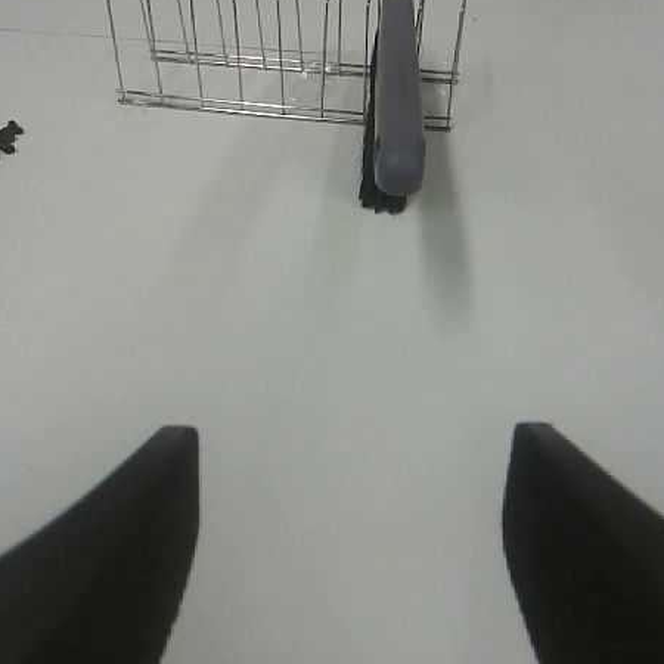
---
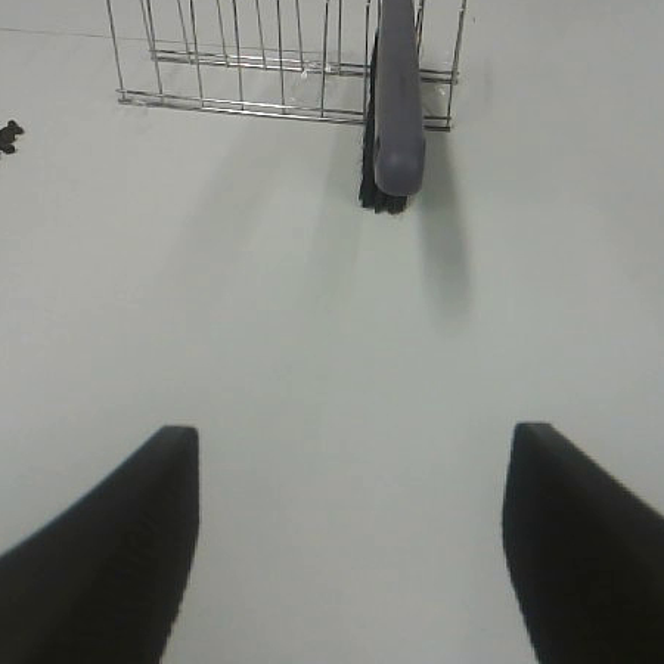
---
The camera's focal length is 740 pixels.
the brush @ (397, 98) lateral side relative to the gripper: right
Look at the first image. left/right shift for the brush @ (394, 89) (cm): right: 3.3
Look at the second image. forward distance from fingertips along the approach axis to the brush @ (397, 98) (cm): 33.4
